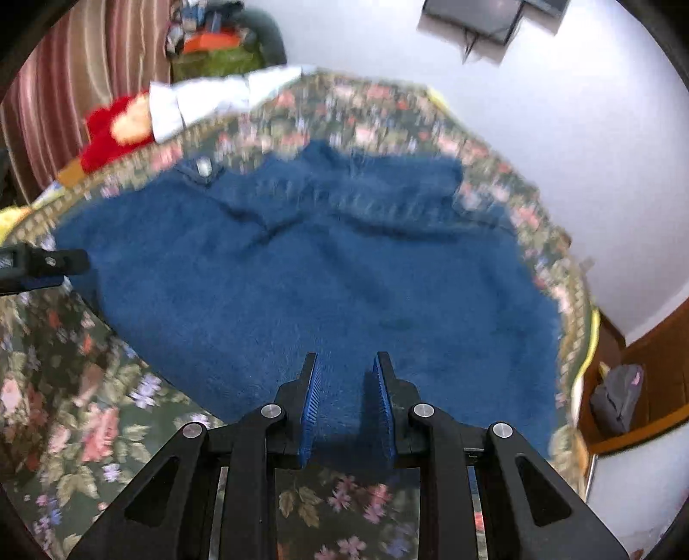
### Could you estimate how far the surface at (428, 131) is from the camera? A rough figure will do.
approximately 46 cm

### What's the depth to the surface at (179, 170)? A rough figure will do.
approximately 25 cm

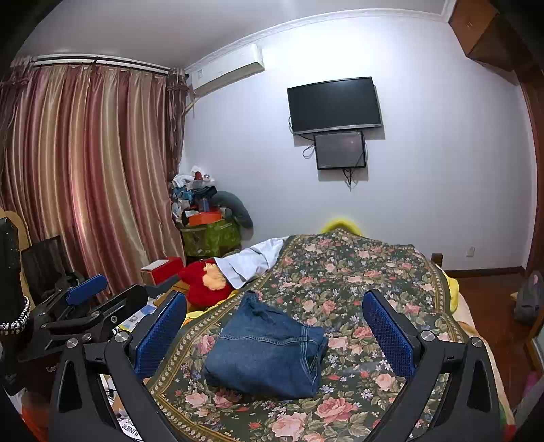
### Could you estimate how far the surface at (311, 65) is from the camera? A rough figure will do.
approximately 140 cm

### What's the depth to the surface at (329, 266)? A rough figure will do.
approximately 87 cm

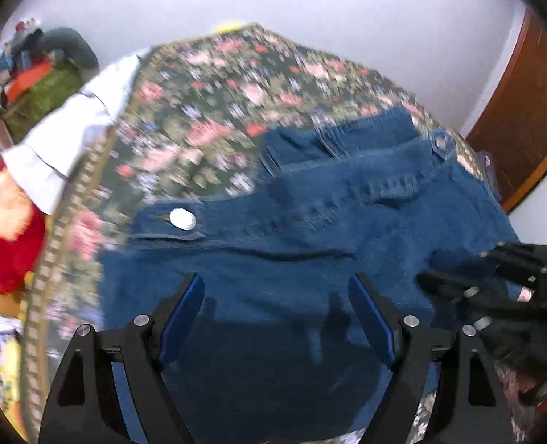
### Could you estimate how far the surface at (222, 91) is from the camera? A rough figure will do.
approximately 33 cm

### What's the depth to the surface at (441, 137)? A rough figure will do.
approximately 20 cm

